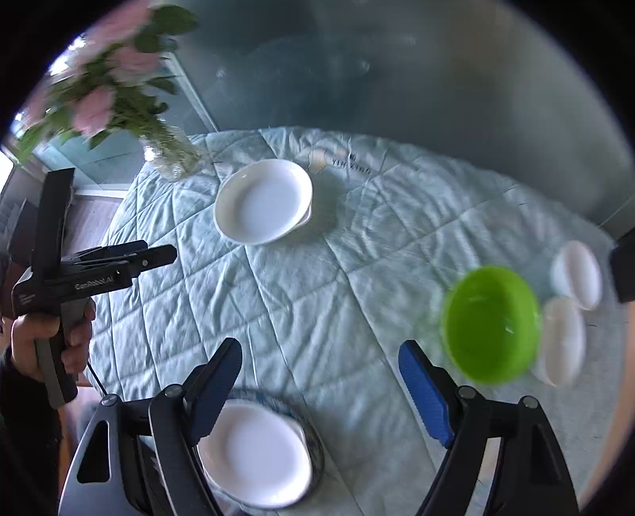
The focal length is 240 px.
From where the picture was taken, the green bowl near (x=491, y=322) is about 0.230 meters away.
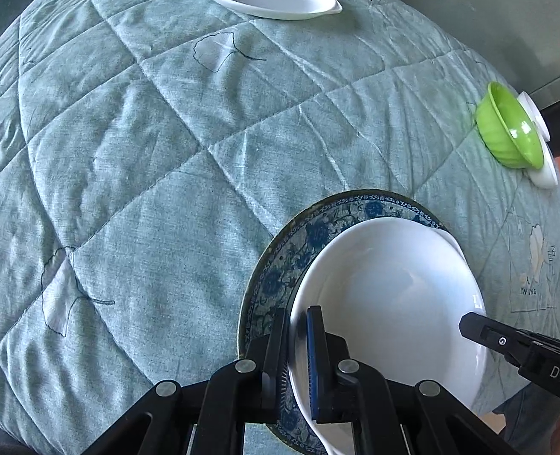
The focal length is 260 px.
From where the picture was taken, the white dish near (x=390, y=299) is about 0.145 meters away.
